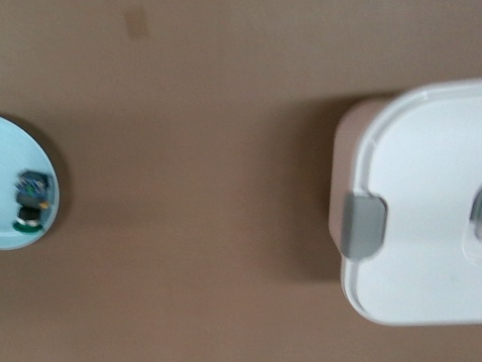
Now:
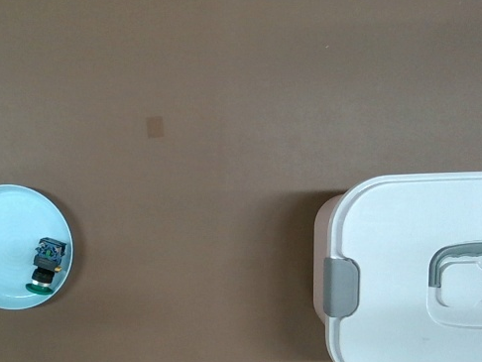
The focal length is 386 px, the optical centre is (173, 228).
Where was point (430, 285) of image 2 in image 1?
[471, 219]
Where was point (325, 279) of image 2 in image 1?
[345, 217]
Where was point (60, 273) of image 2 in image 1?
[48, 208]
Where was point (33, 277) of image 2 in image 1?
[19, 215]
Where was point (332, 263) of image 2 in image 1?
[355, 201]
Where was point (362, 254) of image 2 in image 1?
[392, 187]
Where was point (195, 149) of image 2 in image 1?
[189, 50]
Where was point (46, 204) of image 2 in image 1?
[17, 132]
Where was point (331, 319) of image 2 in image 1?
[349, 262]
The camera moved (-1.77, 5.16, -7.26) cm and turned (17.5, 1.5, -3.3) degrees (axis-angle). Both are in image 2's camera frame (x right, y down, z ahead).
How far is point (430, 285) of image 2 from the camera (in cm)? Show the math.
Same point in image 1: (471, 219)
Lens distortion: small
Corrected for the turn = (471, 219) rotated by (-17.5, -1.5, 3.3) degrees = (465, 357)
Shift in y = 357 - 285 = 72 px
Pixels from centre = 357 - 228 = 129 px
Depth = (focal length * move down - pixels from centre * move ahead) / shift = (386 * 5.16 - 129 * (-7.26)) / 72 = (1991.76 - (-936.54)) / 72 = 2928.3 / 72 = 40.7 cm
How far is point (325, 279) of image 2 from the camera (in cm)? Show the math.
Same point in image 1: (345, 217)
Lens distortion: small
Corrected for the turn = (345, 217) rotated by (-17.5, -1.5, 3.3) degrees = (337, 347)
Shift in y = 347 - 279 = 68 px
Pixels from centre = 347 - 228 = 119 px
Depth = (focal length * move down - pixels from centre * move ahead) / shift = (386 * 5.16 - 119 * (-7.26)) / 68 = (1991.76 - (-863.94)) / 68 = 2855.7 / 68 = 42.0 cm
